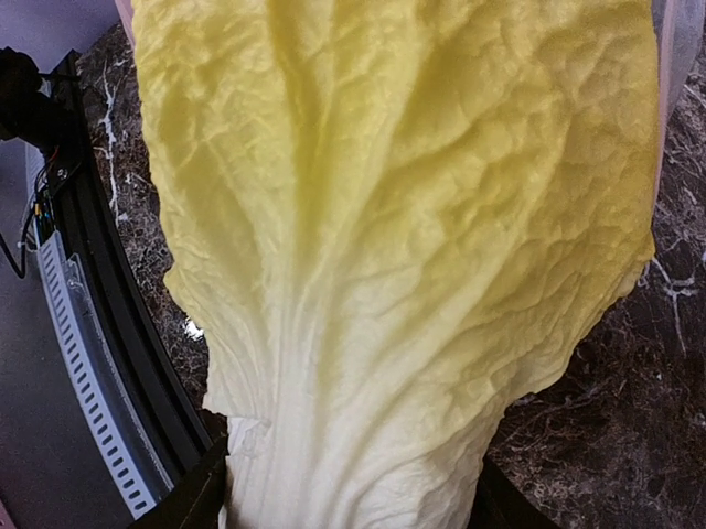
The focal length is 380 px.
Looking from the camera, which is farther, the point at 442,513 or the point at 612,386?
the point at 612,386

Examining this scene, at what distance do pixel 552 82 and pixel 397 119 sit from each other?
2.5 cm

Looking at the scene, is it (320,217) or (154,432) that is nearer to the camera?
(320,217)

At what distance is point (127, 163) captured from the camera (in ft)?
1.089

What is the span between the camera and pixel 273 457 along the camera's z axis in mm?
61

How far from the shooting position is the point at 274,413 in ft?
0.202

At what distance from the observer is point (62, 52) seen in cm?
44.6

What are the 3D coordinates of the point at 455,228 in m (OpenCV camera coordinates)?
(0.016, -0.005, 0.051)

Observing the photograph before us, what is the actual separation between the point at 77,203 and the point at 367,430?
42.3 centimetres

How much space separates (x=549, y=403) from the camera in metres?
0.202

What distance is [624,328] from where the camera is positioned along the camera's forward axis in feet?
0.650

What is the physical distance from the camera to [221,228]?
2.39 inches

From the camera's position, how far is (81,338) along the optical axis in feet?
0.982

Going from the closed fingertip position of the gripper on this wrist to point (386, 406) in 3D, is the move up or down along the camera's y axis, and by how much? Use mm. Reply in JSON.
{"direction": "up", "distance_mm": 30}

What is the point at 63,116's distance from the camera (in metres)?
0.358

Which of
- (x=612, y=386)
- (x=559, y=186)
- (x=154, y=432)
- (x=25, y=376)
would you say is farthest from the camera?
(x=25, y=376)

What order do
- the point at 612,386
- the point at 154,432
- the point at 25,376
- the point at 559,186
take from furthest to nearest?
the point at 25,376, the point at 154,432, the point at 612,386, the point at 559,186

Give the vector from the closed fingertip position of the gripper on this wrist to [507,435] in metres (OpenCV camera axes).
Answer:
(0.103, 0.055, 0.110)

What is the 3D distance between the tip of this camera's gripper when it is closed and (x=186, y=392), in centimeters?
21.1

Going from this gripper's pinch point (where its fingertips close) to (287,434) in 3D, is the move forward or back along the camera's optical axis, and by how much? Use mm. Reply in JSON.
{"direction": "back", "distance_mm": 34}

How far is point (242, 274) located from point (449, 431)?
0.141 ft

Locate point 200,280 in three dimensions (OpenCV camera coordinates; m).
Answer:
(-0.027, 0.003, 0.069)

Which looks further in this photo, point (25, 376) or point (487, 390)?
point (25, 376)

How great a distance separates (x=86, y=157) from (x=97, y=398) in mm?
266

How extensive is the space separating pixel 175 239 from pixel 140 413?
10.75 inches

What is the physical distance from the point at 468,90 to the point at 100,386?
1.180ft

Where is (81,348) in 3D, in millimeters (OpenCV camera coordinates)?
(-251, 80, 297)
